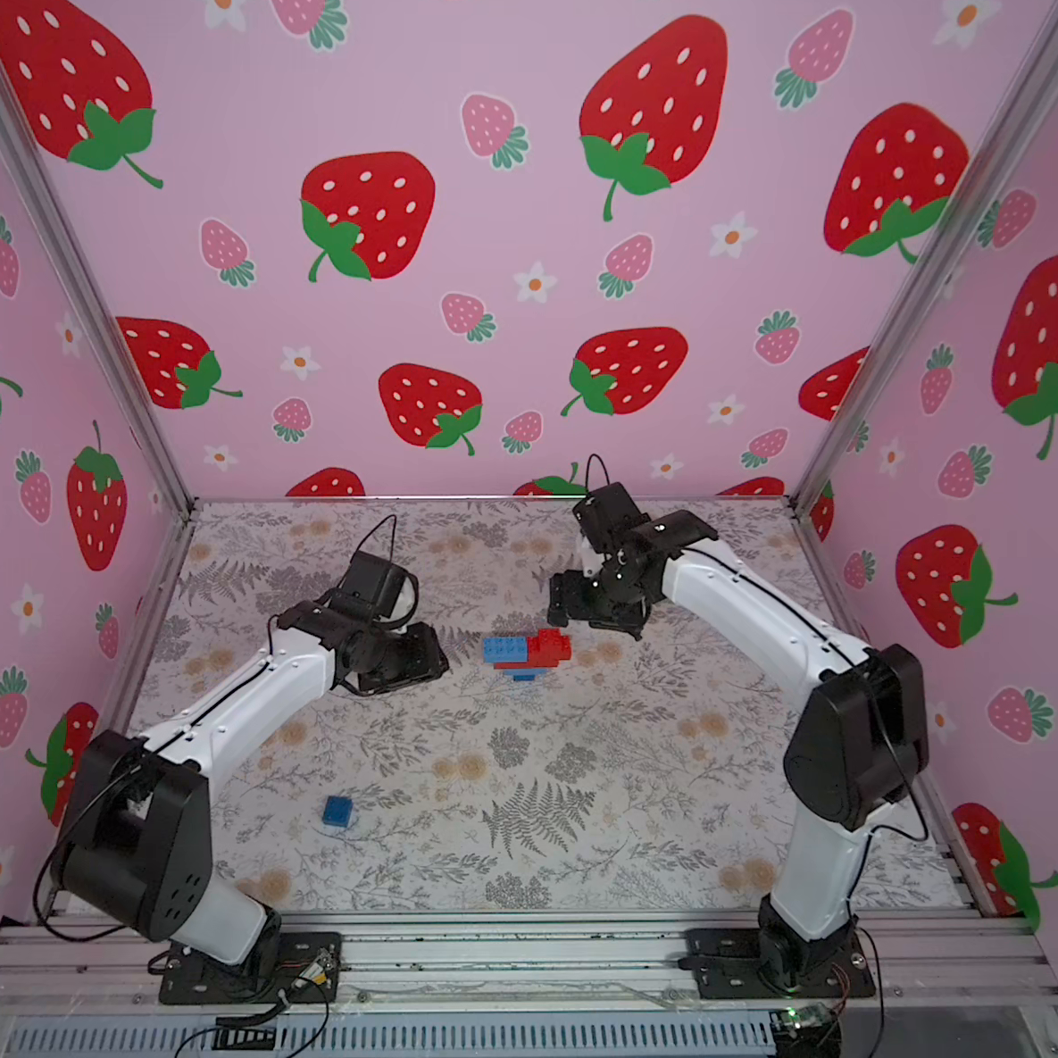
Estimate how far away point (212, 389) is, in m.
1.09
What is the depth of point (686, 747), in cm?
92.6
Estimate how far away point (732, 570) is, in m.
0.59
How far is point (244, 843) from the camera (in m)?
0.85
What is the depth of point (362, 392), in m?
1.10
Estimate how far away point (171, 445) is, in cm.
116.6
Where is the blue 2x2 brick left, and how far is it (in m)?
(337, 810), 0.858 m
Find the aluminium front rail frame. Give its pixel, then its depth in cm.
(707, 984), 73.9 cm
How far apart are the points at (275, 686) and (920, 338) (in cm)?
104.0
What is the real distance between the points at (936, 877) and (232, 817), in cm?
90.5
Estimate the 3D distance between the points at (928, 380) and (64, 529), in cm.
126.5
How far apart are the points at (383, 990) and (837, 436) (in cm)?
109.8
